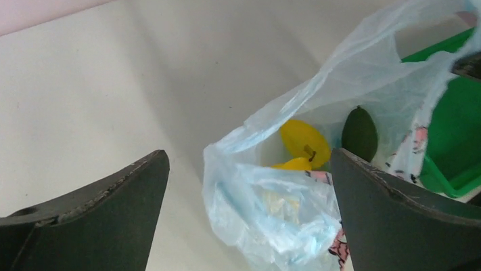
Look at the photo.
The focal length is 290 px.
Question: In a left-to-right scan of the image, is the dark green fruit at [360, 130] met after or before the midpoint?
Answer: after

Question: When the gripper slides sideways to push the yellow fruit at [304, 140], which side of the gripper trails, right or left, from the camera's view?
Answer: left

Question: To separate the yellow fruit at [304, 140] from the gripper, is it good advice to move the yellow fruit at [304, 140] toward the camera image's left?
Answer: no

